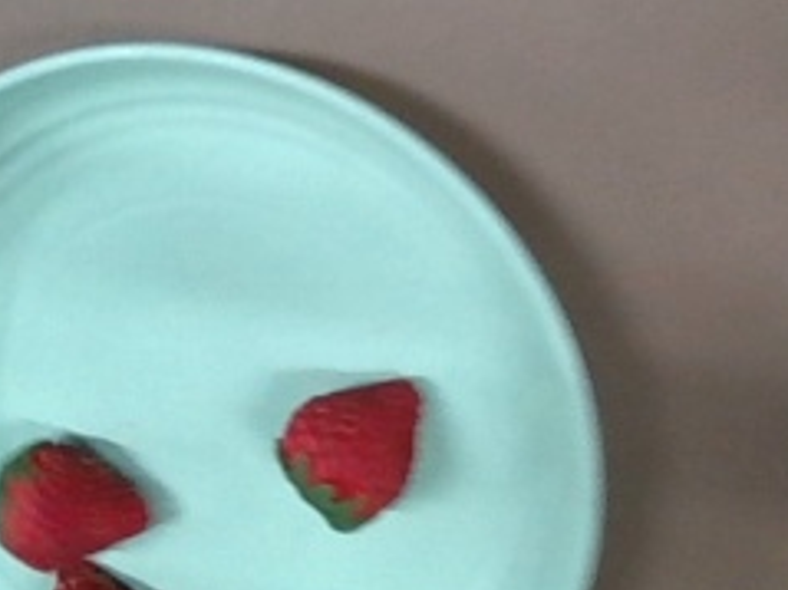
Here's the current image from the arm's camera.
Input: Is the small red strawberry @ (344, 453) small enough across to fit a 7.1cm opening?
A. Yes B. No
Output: A
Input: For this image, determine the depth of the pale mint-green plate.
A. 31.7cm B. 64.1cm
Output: A
